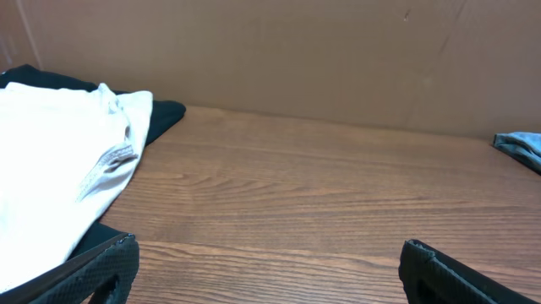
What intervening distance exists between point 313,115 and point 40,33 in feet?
1.862

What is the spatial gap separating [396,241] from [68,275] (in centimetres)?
34.6

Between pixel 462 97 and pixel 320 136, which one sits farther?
pixel 462 97

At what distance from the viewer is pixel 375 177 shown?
1.488ft

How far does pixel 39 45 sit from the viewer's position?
1.753 ft

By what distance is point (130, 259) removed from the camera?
0.091 m

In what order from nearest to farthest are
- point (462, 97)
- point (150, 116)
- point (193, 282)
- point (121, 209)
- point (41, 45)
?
point (193, 282)
point (121, 209)
point (150, 116)
point (41, 45)
point (462, 97)

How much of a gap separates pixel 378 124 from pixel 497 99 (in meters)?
0.263

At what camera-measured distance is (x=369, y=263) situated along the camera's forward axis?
11.81 inches

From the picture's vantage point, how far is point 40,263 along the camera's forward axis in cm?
23.1

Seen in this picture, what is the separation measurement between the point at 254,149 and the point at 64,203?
0.275 metres

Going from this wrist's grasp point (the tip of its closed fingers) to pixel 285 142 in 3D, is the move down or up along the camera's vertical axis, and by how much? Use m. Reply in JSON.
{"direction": "up", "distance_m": 0.053}

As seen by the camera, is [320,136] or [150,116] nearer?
[150,116]

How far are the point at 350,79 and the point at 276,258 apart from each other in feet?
1.388

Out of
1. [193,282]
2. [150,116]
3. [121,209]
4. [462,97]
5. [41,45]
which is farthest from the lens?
[462,97]

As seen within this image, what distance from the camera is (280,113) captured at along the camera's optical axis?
623 mm

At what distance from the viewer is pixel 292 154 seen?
1.574 ft

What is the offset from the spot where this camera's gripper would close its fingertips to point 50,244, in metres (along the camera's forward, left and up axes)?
(0.150, 0.199, -0.049)

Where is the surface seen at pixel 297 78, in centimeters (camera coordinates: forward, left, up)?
(57.5, -5.5, 15.6)

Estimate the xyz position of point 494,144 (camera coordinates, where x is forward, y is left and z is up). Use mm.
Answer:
(637, -521, 18)

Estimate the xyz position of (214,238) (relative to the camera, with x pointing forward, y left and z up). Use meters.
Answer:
(0.302, 0.063, -0.095)

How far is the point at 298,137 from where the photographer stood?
54.2cm

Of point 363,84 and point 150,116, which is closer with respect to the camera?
point 150,116

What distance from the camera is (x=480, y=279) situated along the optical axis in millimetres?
65

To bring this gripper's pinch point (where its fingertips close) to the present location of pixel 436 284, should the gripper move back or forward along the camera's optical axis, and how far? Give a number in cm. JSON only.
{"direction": "back", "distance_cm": 1.9}

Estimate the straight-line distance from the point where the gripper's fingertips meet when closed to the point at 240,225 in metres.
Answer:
0.237

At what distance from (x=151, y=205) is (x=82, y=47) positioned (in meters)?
0.409
